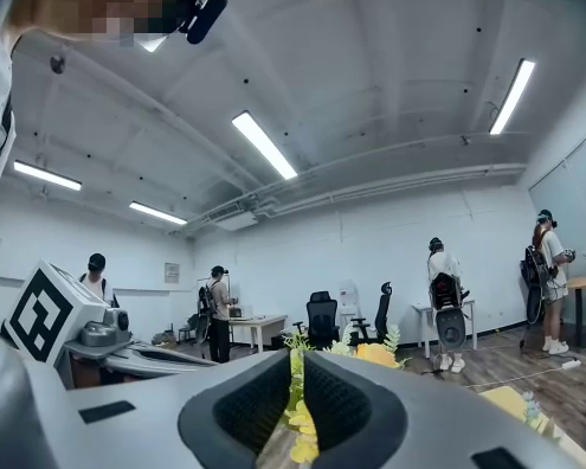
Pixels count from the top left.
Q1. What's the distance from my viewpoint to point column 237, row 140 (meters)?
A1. About 3.14 m.

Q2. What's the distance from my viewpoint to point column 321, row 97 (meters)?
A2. About 2.60 m.

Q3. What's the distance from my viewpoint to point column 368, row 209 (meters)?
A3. About 3.68 m.

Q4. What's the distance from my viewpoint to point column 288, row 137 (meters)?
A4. About 3.28 m.

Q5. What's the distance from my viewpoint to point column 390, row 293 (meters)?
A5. About 2.33 m.

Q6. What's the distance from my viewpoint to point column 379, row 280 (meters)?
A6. About 3.15 m.

